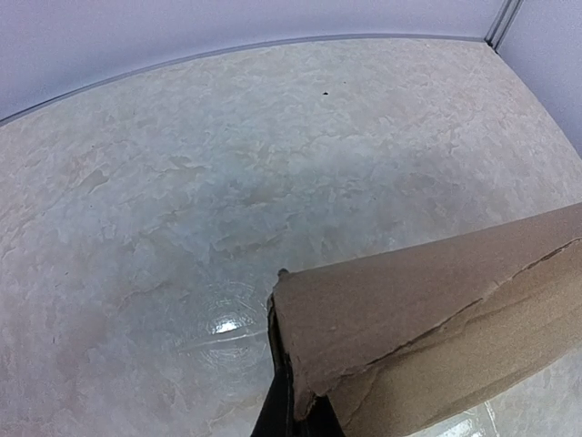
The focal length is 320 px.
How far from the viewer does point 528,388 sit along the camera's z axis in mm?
248

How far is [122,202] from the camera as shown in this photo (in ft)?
1.064

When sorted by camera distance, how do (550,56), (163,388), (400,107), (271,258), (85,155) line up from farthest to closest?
1. (550,56)
2. (400,107)
3. (85,155)
4. (271,258)
5. (163,388)

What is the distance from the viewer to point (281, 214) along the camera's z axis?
0.329 metres

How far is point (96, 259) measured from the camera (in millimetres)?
292

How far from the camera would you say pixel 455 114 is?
0.423 metres

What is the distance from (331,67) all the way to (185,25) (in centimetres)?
23.9

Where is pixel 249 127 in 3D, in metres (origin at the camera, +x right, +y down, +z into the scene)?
(-0.052, -0.111, 0.380)

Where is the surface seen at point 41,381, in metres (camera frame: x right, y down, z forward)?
(-0.254, 0.164, 0.227)

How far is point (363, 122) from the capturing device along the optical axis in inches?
15.59

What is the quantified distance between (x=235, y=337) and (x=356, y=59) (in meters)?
0.434

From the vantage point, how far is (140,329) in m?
0.266

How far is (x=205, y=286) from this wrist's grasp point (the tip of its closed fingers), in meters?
0.213

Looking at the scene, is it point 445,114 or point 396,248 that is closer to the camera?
point 396,248

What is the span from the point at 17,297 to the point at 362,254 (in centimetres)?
38.7

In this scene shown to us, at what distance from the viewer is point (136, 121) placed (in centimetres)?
37.9

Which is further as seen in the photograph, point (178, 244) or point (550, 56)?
point (550, 56)

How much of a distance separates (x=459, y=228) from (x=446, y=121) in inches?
6.78

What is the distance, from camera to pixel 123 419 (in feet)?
0.736

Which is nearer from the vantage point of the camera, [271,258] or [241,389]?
[241,389]

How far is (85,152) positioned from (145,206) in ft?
0.445

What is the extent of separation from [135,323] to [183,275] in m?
0.067

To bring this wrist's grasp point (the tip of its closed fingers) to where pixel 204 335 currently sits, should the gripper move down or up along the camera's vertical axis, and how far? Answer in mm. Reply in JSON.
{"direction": "down", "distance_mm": 53}

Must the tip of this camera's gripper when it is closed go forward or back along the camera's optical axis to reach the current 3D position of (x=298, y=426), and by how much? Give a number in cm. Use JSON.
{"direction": "back", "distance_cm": 2.9}

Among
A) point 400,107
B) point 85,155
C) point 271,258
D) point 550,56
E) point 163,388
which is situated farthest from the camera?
point 550,56

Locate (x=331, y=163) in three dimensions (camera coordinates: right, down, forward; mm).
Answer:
(45, -64, 362)

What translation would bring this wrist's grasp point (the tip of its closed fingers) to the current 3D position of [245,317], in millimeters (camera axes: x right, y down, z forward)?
(-43, 38, 185)
